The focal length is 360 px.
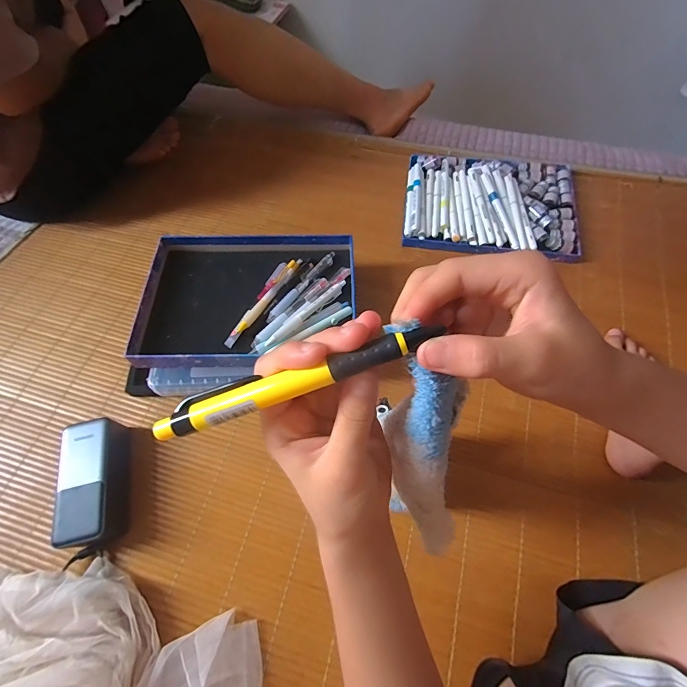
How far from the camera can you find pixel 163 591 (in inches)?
15.33

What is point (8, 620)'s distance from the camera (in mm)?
333

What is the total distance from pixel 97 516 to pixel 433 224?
584 millimetres

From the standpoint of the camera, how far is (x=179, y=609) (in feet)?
1.249

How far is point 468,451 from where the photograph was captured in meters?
0.441

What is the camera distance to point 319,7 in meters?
1.212

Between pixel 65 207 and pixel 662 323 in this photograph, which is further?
pixel 65 207

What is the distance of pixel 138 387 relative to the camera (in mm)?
468

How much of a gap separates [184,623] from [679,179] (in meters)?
0.944

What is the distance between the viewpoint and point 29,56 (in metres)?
0.429

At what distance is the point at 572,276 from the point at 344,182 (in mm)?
410

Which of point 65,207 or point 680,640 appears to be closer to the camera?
point 680,640

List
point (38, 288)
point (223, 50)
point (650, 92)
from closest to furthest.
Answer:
point (38, 288) < point (223, 50) < point (650, 92)

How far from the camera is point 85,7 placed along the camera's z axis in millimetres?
1138

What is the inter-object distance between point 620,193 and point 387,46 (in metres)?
1.099

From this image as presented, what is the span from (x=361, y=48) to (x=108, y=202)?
1122 mm

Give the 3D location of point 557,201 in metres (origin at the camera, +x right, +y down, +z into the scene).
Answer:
(0.347, -0.231, 0.585)

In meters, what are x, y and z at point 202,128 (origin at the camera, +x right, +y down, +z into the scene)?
(-0.287, -0.437, 0.732)

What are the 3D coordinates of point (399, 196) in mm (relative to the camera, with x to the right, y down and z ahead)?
(98, -257, 629)

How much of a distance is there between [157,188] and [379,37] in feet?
3.559

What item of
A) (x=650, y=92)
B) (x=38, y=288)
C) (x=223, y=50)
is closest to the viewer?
(x=38, y=288)

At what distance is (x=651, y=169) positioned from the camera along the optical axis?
0.619m

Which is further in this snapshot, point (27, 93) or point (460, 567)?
point (27, 93)
